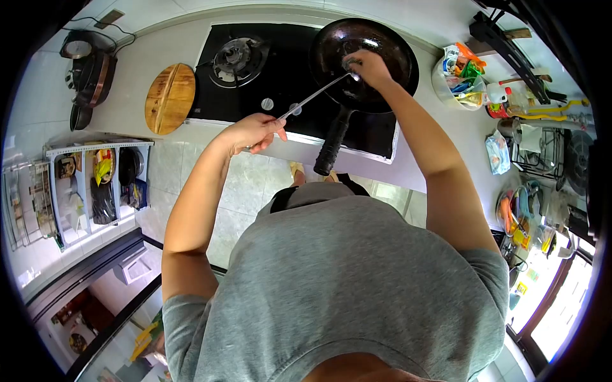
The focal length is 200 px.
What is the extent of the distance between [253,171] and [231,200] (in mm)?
292

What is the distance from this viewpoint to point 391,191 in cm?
137.7

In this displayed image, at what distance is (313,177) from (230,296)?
1318 mm

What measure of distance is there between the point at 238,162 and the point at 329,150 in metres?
1.12

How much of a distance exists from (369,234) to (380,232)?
0.52 inches

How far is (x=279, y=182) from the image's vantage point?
1450 millimetres

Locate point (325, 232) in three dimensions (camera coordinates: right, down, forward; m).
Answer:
(0.026, 0.051, 0.225)

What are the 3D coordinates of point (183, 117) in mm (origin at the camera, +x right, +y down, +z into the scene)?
(-444, -270, 596)

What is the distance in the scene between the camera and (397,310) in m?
0.14

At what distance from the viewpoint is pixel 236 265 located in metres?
0.21

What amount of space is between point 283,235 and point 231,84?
574mm

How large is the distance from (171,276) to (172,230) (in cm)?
7.9

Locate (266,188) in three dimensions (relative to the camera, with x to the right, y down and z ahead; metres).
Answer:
(-0.268, -0.009, 1.461)

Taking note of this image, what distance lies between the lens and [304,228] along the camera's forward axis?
23.3 cm

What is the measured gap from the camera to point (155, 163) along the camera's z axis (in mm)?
1446

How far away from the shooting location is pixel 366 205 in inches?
9.65

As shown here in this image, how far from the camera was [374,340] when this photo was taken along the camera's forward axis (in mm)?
122

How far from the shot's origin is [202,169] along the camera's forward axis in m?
0.28
